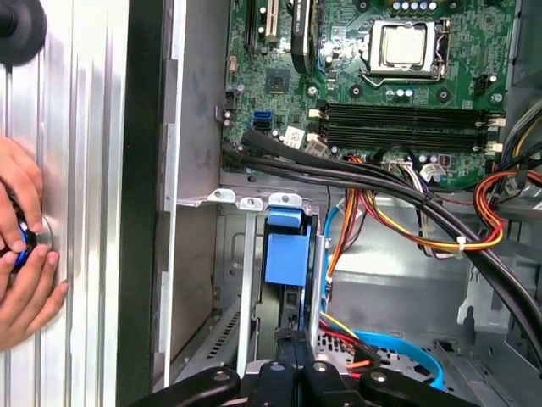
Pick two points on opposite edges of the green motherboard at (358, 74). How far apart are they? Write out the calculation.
Physical size: about 24.5 cm
Edge pixels: (227, 74), (506, 74)
Size in pixels = 506 - 227 = 279 px
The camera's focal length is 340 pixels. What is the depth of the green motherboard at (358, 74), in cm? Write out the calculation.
Depth = focal length * physical size / size in pixels = 340 * 24.5 / 279 = 29.9 cm
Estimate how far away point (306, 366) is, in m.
0.111
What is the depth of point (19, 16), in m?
0.348
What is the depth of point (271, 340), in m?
0.183
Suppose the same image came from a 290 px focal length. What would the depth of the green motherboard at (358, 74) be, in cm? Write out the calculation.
Depth = focal length * physical size / size in pixels = 290 * 24.5 / 279 = 25.5 cm
